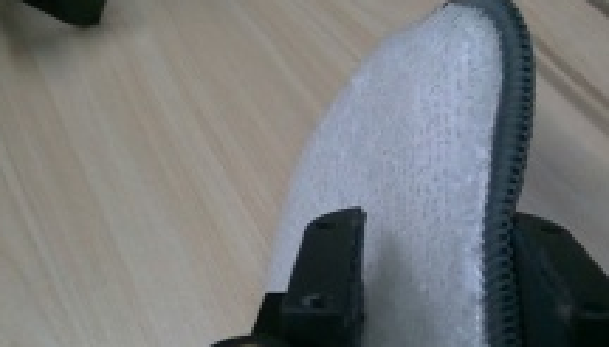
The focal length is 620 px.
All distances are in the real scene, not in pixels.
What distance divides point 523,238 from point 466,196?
1.3cm

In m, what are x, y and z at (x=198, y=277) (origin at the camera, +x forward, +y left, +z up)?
(0.186, 0.031, -0.031)

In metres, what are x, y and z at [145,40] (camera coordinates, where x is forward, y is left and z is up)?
(0.259, 0.063, 0.053)

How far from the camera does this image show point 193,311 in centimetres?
18.0

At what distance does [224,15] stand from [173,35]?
0.022 m

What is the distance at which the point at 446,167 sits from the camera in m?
0.107

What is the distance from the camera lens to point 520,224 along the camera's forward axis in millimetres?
91

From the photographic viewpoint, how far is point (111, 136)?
23.1 centimetres

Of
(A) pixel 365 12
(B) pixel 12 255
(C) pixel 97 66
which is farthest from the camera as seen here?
(C) pixel 97 66

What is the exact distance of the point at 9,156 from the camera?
238mm

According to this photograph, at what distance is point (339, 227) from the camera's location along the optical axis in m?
0.094

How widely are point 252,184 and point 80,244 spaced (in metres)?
0.059

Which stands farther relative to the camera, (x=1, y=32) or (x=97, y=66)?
(x=1, y=32)

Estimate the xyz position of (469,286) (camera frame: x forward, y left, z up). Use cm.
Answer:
(8.6, -2.4, -1.6)

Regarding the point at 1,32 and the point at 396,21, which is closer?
the point at 396,21

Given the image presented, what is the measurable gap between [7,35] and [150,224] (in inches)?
5.38

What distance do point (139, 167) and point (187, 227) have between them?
0.112ft

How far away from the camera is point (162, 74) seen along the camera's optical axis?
0.244 metres

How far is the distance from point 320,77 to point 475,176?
5.17 inches

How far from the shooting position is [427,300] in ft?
0.301

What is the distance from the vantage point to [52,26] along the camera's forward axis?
0.919 feet

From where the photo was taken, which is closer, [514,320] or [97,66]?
[514,320]

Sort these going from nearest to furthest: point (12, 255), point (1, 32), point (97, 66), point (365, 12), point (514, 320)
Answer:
point (514, 320), point (12, 255), point (365, 12), point (97, 66), point (1, 32)
